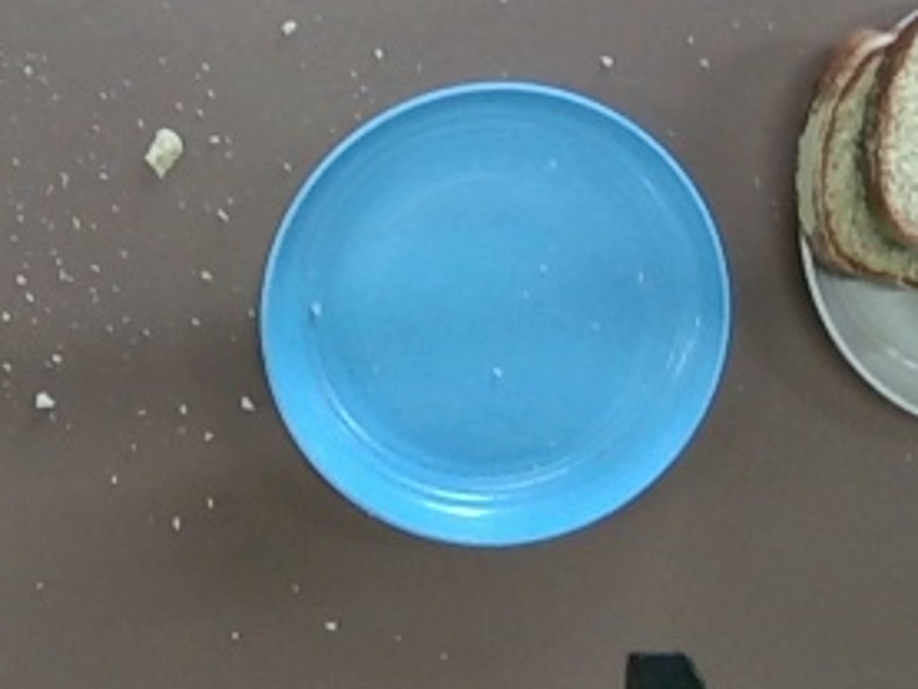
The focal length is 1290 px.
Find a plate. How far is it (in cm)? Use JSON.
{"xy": [495, 283], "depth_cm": 55.6}
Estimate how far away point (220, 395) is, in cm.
56.3
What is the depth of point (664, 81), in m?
0.56
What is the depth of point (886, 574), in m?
0.58
